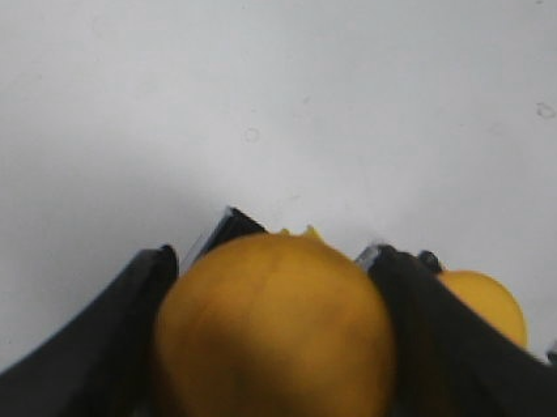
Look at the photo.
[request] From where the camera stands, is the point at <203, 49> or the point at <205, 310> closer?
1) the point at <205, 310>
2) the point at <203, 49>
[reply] 1
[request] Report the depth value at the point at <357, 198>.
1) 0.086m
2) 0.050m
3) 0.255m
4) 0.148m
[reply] 3
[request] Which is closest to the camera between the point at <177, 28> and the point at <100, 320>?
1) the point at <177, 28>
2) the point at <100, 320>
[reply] 2
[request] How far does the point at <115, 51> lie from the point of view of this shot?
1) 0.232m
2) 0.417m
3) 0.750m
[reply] 1
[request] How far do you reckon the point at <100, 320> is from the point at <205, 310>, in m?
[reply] 0.017m
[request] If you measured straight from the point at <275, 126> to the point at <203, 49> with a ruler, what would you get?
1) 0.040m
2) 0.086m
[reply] 1
